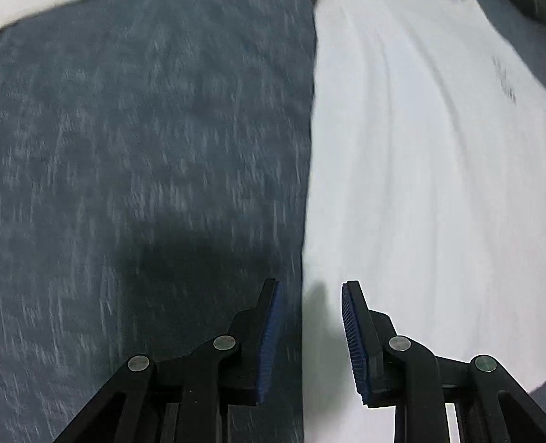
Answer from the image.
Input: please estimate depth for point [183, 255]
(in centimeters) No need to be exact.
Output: That's 13 centimeters.
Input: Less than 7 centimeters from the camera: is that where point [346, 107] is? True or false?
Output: false
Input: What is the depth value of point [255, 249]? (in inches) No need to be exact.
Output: Estimated at 6 inches.
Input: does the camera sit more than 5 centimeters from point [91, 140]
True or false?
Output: true
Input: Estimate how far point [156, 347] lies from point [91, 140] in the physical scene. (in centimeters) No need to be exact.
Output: About 11 centimeters apart.
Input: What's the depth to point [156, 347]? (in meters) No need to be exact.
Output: Roughly 0.12 meters from the viewpoint.
